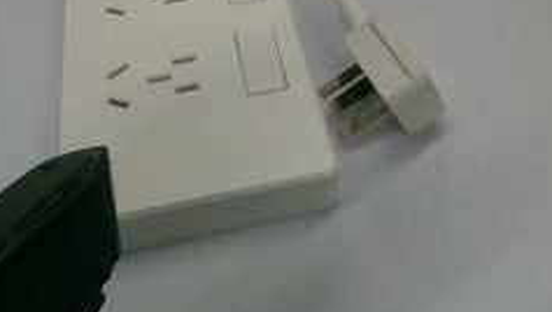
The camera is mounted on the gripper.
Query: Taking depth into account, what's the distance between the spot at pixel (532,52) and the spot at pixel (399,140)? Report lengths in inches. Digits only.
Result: 2.9
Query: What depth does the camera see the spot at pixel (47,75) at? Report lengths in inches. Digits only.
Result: 8.4
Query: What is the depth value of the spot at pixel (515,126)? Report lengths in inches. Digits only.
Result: 7.3
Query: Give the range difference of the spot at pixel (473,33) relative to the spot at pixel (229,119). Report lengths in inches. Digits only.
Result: 1.8
